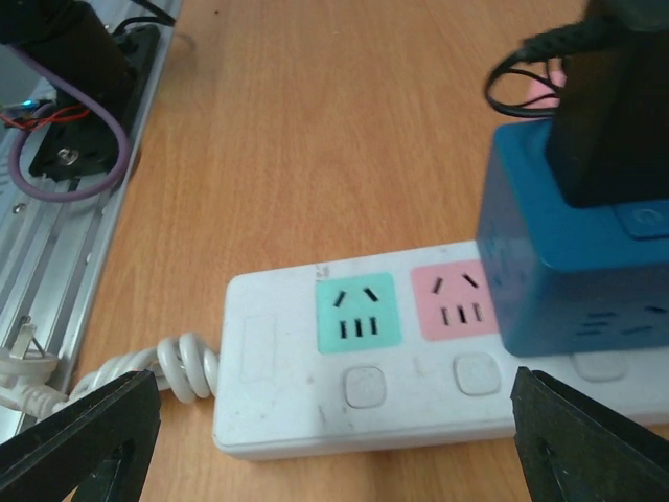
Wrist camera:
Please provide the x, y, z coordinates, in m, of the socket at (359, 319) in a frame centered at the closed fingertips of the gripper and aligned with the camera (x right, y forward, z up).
(0.011, 0.076, 0.004)
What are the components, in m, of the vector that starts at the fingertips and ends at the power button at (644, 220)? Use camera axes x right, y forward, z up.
(0.080, 0.010, 0.041)
